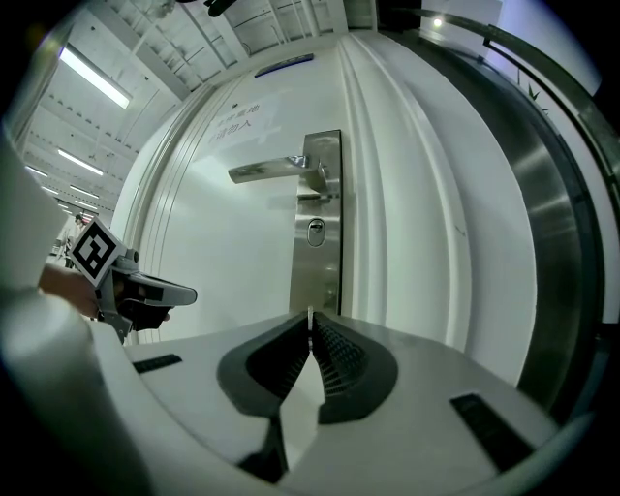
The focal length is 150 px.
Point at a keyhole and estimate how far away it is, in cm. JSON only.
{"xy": [316, 231], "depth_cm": 19.1}
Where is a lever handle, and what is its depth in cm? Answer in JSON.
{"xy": [272, 170], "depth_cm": 16.4}
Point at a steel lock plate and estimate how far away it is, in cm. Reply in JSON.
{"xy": [320, 262], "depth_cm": 18.2}
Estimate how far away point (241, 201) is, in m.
0.25
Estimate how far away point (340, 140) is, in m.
0.21
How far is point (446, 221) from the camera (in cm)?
12.1
